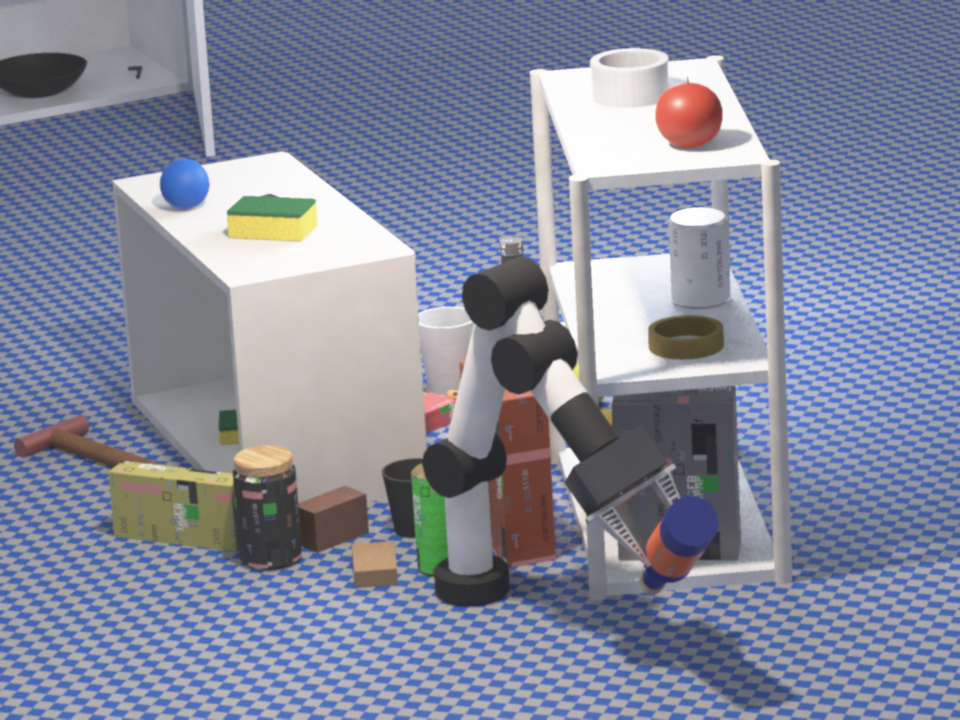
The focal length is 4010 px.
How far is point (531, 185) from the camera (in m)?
6.37
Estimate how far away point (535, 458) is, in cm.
490.1
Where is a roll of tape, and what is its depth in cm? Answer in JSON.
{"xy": [689, 346], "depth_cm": 480.2}
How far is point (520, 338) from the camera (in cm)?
463.4
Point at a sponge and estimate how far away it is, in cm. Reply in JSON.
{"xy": [272, 218], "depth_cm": 515.0}
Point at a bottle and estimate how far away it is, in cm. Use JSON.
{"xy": [678, 542], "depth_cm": 449.7}
